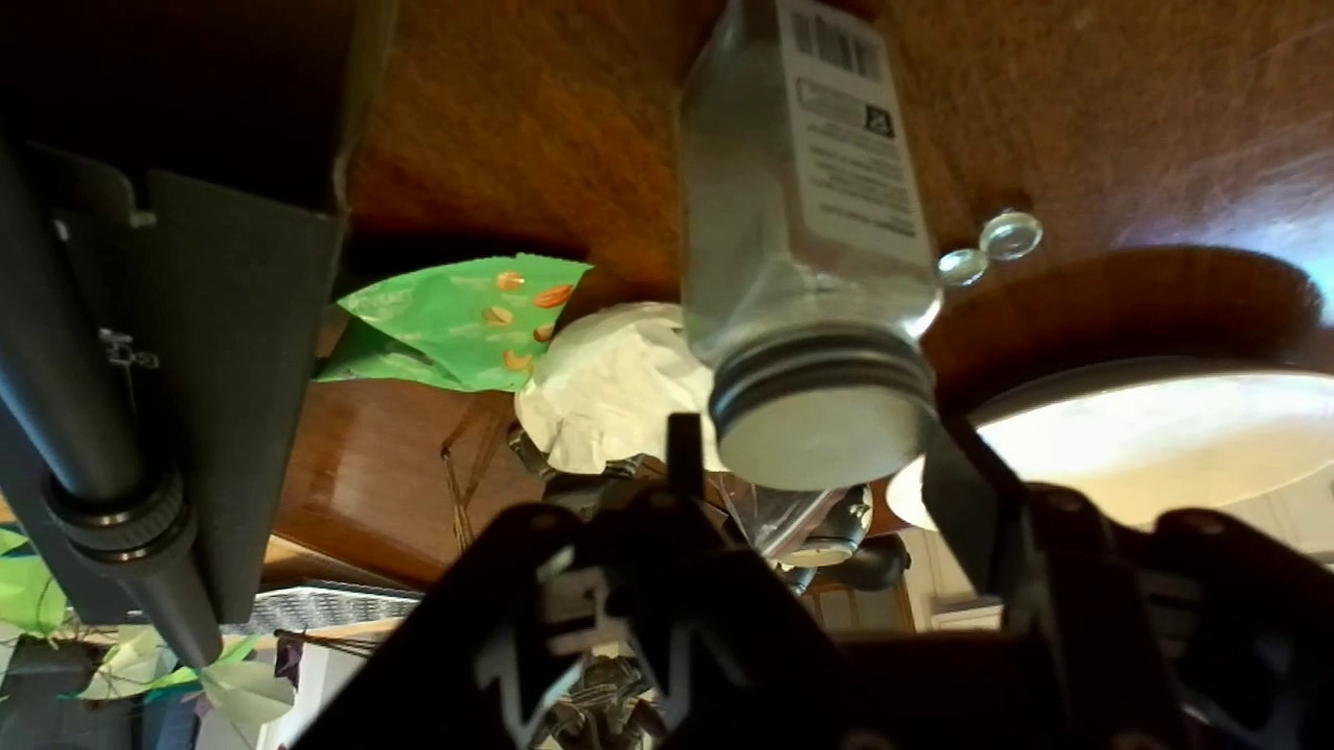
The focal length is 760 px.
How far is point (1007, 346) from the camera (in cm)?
33.2
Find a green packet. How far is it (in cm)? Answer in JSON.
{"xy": [458, 323], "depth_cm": 26.8}
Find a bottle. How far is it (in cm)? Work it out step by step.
Location: (744, 209)
Edges: (684, 248), (930, 240)
Size in the image = √((930 - 684)² + (248 - 240)²) = 246 px
Actual size ≈ 5.2 cm
Depth = focal length · actual size / size in the image = 760 · 5.2 / 246 = 16.1 cm
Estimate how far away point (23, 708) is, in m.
2.841
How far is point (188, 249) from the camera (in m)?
0.154
